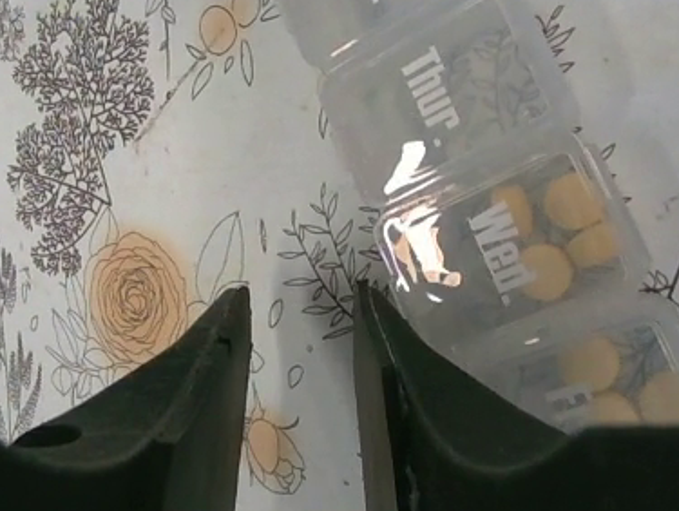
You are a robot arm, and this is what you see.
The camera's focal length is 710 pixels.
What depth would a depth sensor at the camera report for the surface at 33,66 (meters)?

0.208 m

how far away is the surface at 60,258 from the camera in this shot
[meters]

0.210 m

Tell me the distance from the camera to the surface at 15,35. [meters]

0.211 m

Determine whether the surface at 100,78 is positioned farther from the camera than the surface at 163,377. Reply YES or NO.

YES

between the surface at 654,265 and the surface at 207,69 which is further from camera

The surface at 207,69

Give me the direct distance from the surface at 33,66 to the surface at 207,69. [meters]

0.069 m

